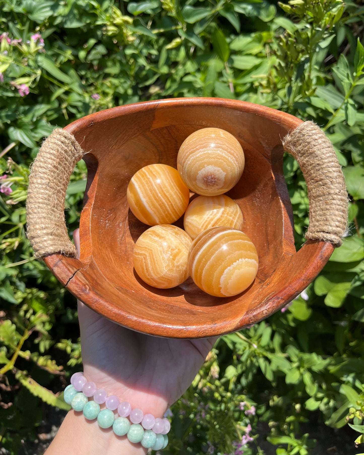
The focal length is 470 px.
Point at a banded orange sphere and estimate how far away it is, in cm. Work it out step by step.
Pixel: (223, 261)
Opposite edges: (192, 243), (253, 280)
Apparent size = sqrt((253 - 192)**2 + (280 - 243)**2) = 71 px
Physical size ~ 3.9 cm
Depth = focal length * physical size / apparent size = 470 * 3.9 / 71 = 25.8 cm
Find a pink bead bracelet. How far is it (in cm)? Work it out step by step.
Pixel: (119, 406)
Opposite edges: (71, 379), (167, 431)
Apparent size = sqrt((167 - 71)**2 + (431 - 379)**2) = 109 px
Physical size ~ 6.4 cm
Depth = focal length * physical size / apparent size = 470 * 6.4 / 109 = 27.6 cm
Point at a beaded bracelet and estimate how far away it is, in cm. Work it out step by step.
Pixel: (107, 416)
Opposite edges: (67, 387), (167, 442)
Apparent size = sqrt((167 - 67)**2 + (442 - 387)**2) = 114 px
Physical size ~ 6.6 cm
Depth = focal length * physical size / apparent size = 470 * 6.6 / 114 = 27.2 cm
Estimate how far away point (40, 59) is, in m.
0.317
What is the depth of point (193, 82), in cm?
31.5
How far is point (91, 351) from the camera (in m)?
0.281
